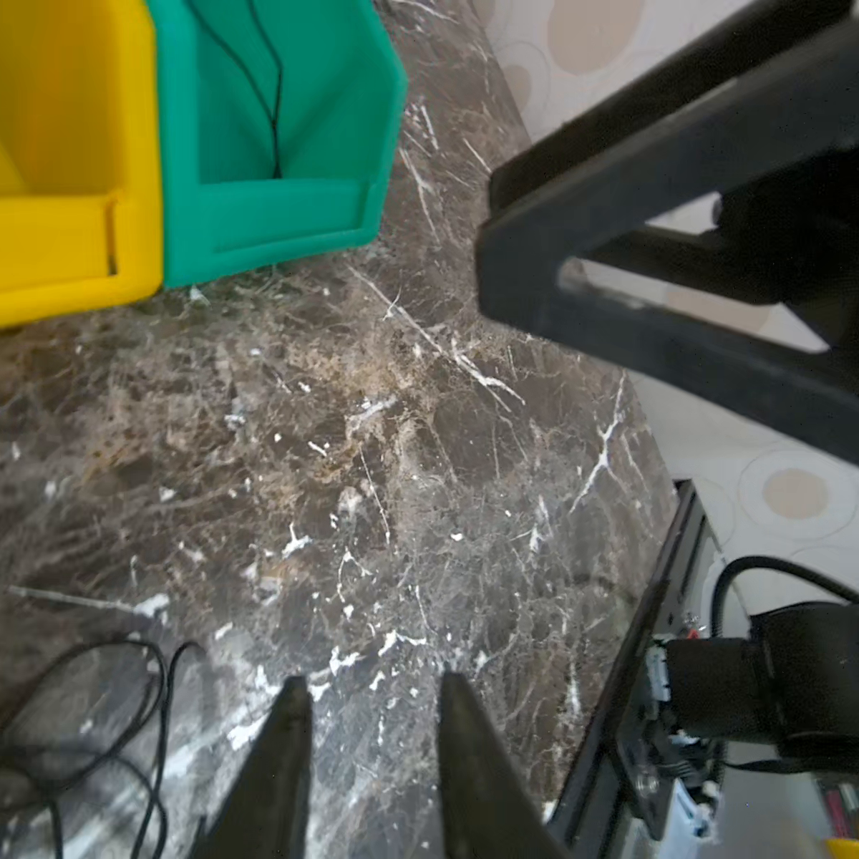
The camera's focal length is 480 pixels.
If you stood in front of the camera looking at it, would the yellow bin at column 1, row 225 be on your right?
Yes.
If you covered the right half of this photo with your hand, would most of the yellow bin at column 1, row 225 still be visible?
Yes.
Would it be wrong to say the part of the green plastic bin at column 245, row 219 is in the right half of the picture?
Yes.
